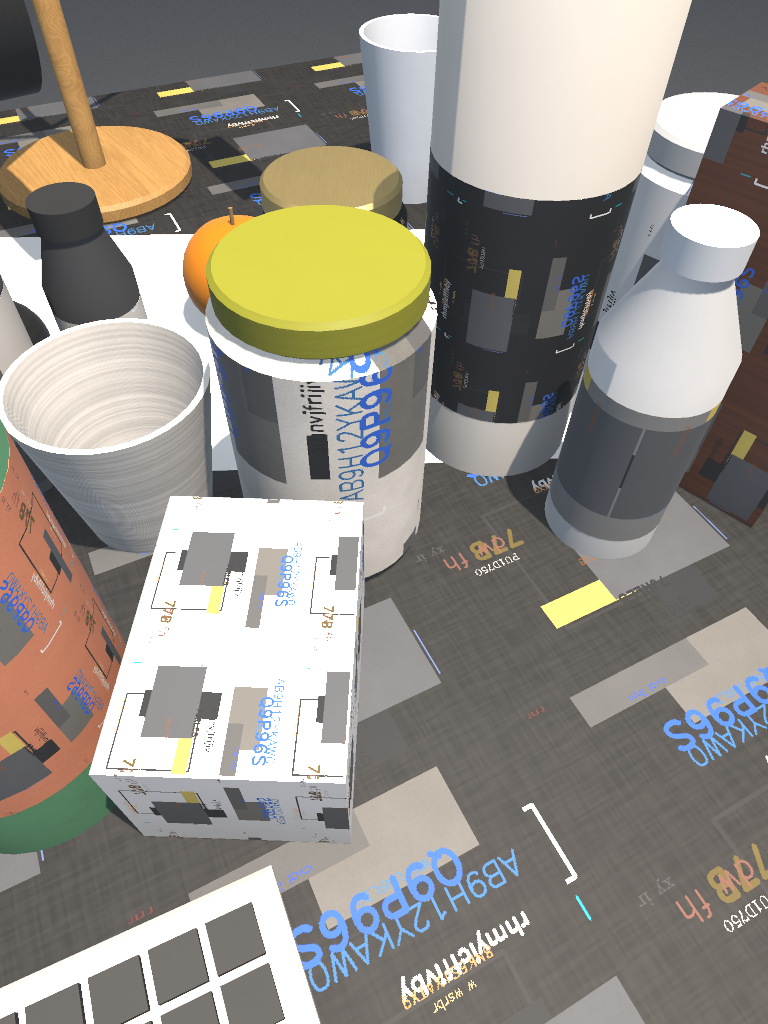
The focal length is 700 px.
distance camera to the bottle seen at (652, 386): 0.268 m
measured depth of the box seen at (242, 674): 0.234 m
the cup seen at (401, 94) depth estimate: 0.504 m
